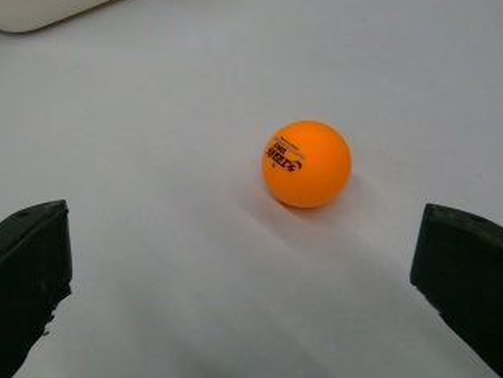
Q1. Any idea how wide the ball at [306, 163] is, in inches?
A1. Best guess: 1.5 inches.

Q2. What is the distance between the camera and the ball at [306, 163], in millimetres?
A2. I'd say 144 millimetres.

